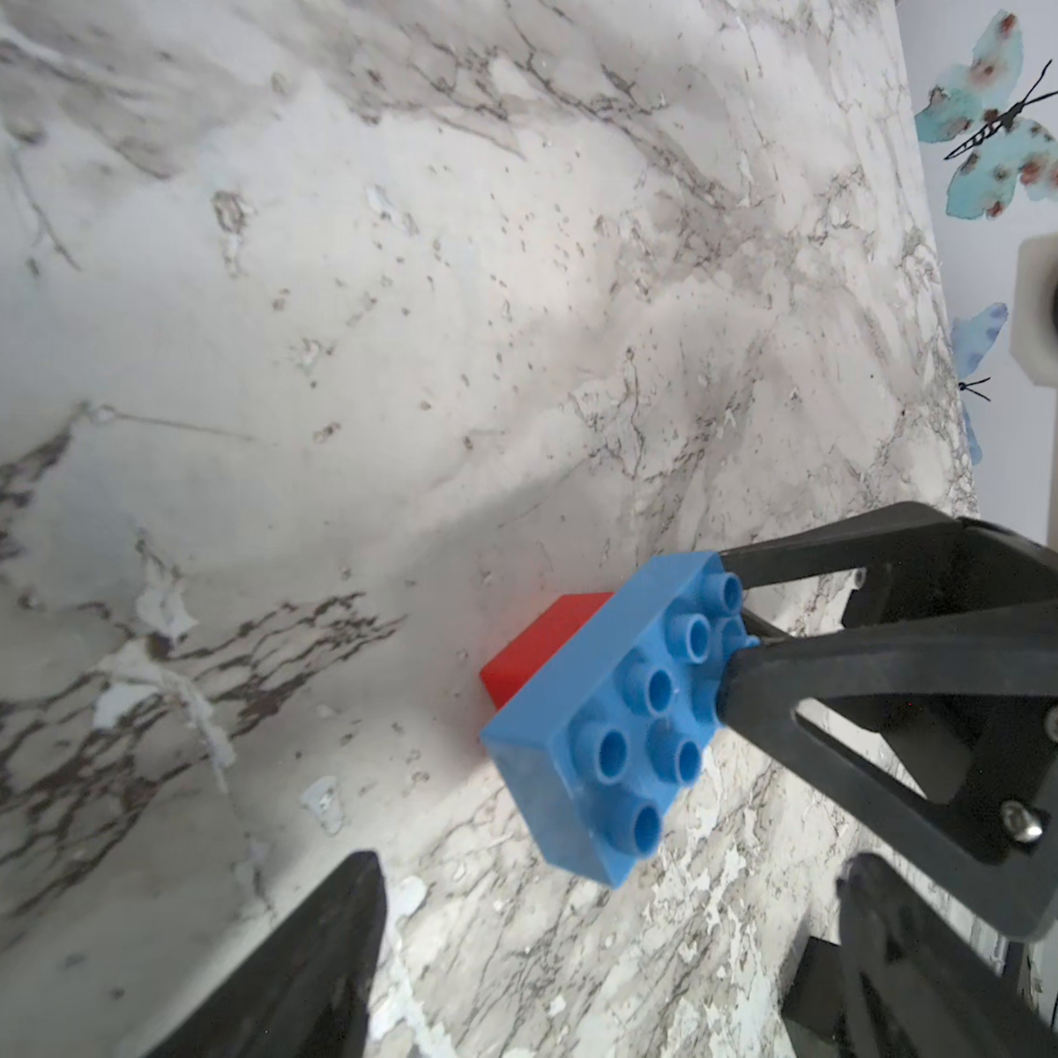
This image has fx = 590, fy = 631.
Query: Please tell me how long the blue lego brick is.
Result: 0.06 m.
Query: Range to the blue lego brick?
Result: 0.11 m.
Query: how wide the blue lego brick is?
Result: 0.03 m.
